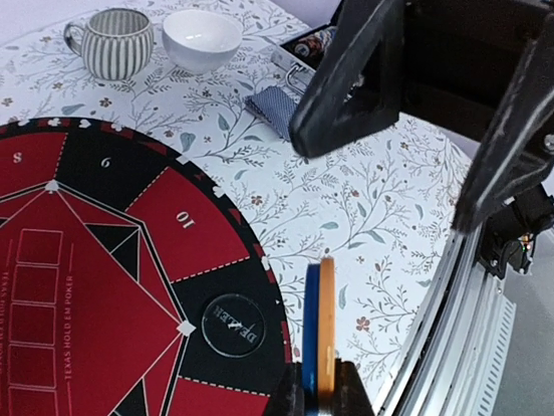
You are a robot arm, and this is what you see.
If this photo were flipped top to bottom, would the blue chip located at <312, 284> appear to the left or right of the ribbed grey cup?
right
Suppose a cable pulls the blue chip located at <312, 284> and the ribbed grey cup toward the lens at the same speed. Does the blue chip located at <312, 284> arrive first?
yes
One person says the ribbed grey cup is left of the blue chip located at <312, 284> in the camera view; another says right. Which word did the mistaken person use: right or left?
right
If you spun the picture half a turn, which of the ribbed grey cup or the blue chip located at <312, 284> would sit lower in the frame?
the ribbed grey cup
Scrolling through this picture from its upper end, which of the ribbed grey cup or the blue chip located at <312, 284> do you come across first?
the ribbed grey cup
